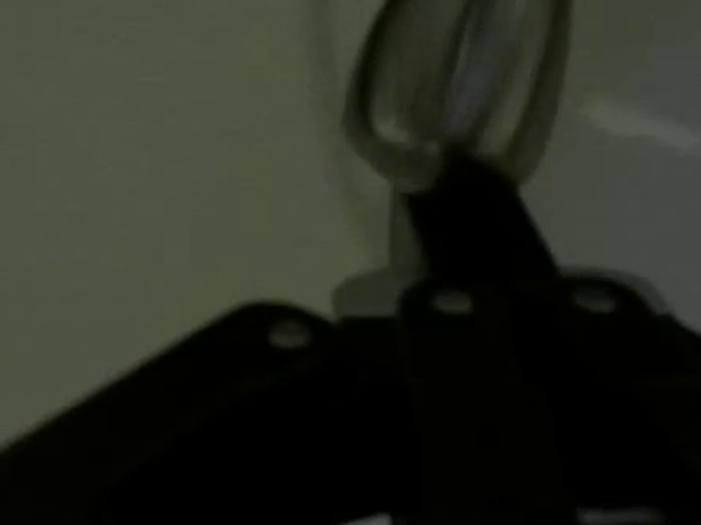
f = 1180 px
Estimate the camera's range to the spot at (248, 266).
roughly 11.0 inches
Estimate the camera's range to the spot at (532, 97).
roughly 5.9 inches
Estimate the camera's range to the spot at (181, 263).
roughly 11.1 inches
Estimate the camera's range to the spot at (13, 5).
roughly 11.8 inches
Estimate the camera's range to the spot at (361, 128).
roughly 6.0 inches
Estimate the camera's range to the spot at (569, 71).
roughly 10.9 inches
